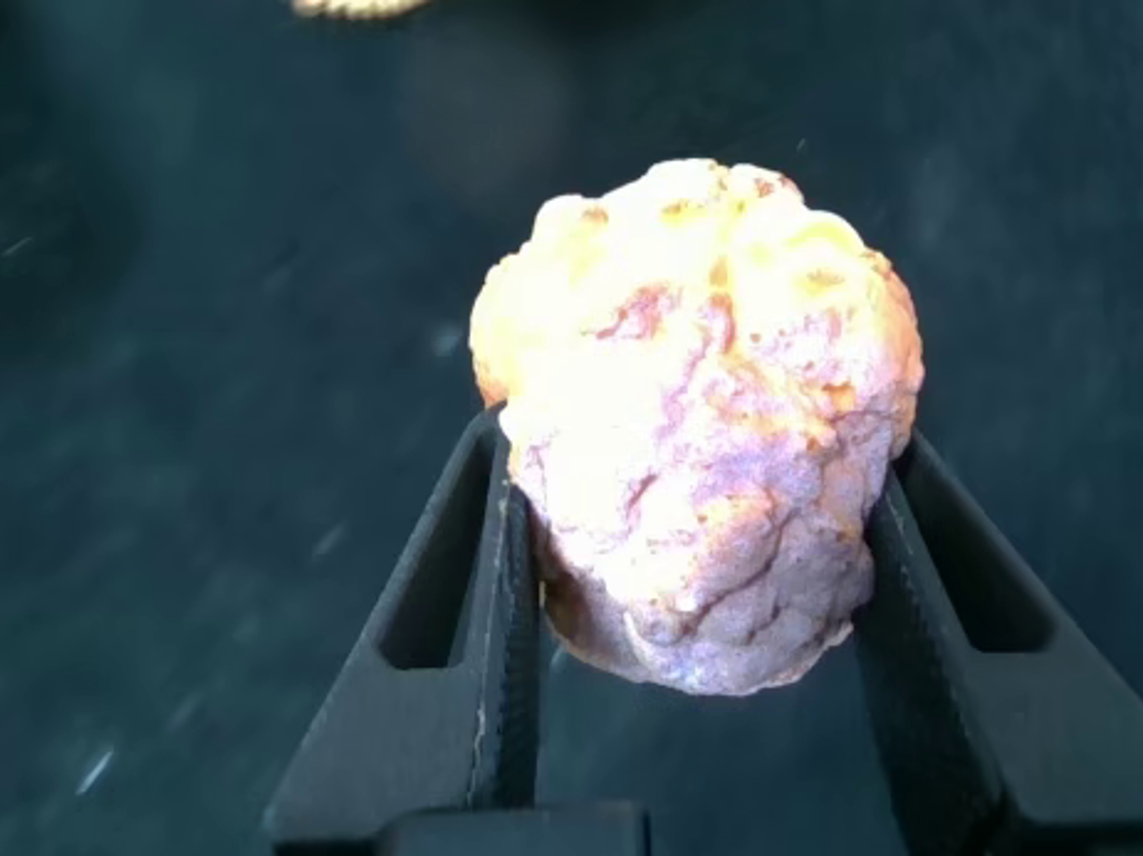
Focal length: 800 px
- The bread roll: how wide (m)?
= 0.052
